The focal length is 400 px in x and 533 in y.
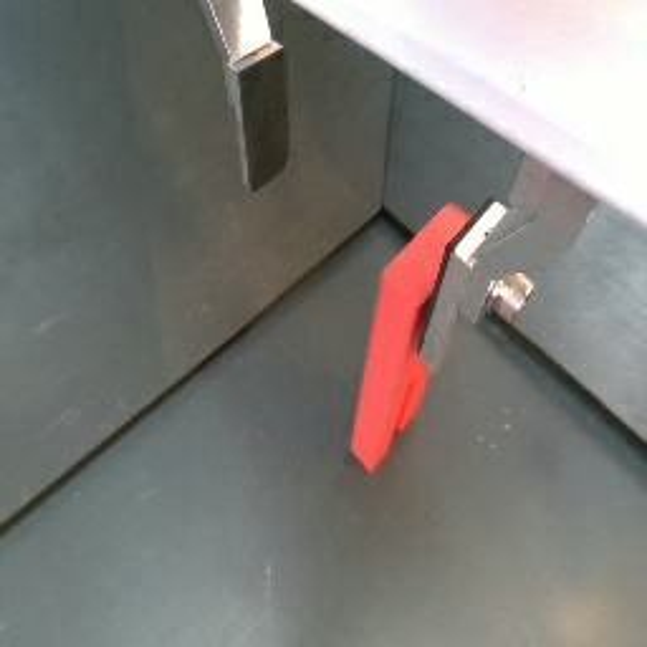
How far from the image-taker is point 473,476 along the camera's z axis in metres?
0.204

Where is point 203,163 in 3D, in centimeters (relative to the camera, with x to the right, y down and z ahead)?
(-6.1, -6.7, 21.5)

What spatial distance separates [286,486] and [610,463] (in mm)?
173

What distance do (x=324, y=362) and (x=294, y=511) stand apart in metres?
0.068

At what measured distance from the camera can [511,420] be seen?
220 millimetres

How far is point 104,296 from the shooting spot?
7.61 inches

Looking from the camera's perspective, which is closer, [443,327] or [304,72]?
[443,327]

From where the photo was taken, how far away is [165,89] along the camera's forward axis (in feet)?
0.665

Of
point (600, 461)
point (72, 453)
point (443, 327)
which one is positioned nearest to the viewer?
point (443, 327)

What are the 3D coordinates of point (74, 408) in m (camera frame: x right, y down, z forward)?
(-0.116, 0.030, 0.189)

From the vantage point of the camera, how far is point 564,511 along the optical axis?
19.7 centimetres

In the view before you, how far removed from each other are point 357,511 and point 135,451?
116mm

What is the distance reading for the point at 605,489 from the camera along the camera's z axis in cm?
20.4

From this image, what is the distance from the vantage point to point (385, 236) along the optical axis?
28.5 centimetres

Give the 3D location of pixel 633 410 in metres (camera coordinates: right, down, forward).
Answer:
(0.167, 0.033, 0.206)

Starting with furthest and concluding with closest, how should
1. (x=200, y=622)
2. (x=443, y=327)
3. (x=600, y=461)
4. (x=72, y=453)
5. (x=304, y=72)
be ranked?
(x=304, y=72) > (x=600, y=461) > (x=72, y=453) > (x=200, y=622) > (x=443, y=327)

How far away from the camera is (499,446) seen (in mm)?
213

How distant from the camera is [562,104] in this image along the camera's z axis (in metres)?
0.065

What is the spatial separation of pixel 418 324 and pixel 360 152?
0.532 ft

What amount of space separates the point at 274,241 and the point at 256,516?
0.119 metres

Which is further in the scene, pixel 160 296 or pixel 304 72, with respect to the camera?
pixel 304 72

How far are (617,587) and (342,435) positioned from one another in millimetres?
137

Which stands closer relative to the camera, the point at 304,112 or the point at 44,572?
the point at 44,572
